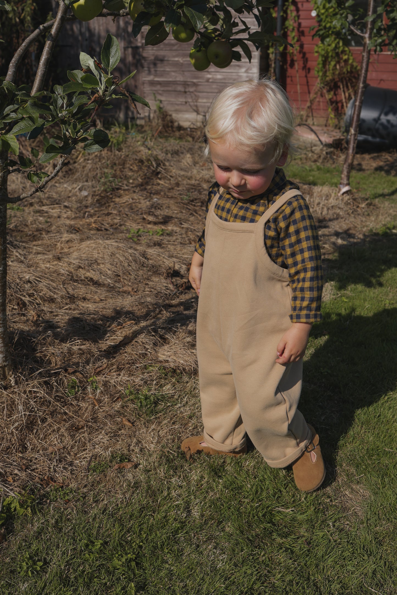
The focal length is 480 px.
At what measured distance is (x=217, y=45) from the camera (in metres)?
2.07

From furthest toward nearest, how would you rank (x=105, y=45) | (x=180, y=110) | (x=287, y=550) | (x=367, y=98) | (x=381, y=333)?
1. (x=180, y=110)
2. (x=367, y=98)
3. (x=381, y=333)
4. (x=287, y=550)
5. (x=105, y=45)

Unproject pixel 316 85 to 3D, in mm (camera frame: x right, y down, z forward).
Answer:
(2454, -4404, 9859)

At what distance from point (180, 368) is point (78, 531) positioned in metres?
1.16

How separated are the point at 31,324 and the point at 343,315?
87.4 inches

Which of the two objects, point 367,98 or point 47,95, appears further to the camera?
point 367,98

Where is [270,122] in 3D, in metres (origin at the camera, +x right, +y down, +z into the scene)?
(0.24, -0.58, 1.59)

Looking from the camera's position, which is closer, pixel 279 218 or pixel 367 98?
pixel 279 218

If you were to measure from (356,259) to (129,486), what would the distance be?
3237mm

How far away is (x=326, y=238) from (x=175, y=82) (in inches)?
265

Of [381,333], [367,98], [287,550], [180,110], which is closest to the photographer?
[287,550]

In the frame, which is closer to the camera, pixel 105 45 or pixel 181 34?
pixel 105 45

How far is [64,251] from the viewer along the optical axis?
14.3ft

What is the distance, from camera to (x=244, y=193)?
1.72 meters

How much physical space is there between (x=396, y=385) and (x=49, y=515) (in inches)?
78.2

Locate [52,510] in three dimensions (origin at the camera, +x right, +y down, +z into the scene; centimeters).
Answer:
(-63, 91, 204)

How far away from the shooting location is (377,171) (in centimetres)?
777

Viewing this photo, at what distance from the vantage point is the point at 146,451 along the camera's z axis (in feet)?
7.79

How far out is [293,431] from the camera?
204 centimetres

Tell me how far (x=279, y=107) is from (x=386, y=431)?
5.68ft

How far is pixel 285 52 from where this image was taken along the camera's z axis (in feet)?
33.8

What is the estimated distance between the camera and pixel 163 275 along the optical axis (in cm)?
408

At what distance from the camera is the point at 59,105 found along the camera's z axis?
5.52ft
